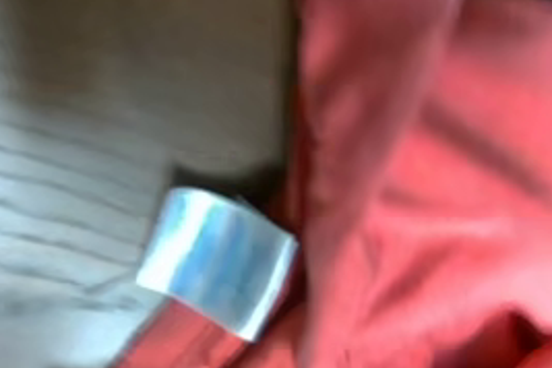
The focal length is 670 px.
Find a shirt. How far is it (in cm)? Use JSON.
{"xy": [534, 276], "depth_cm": 17.0}
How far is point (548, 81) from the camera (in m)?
0.162
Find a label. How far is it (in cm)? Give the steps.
Location: (218, 259)
Edge pixels: (156, 227), (279, 289)
Size in the image = sqrt((279 - 156)^2 + (289 - 227)^2) = 138 px
Real size ≈ 3.7 cm
Distance from the camera = focal length * real size / size in the image = 670 * 3.7 / 138 = 18.0 cm
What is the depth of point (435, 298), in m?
0.170
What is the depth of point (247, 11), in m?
0.165
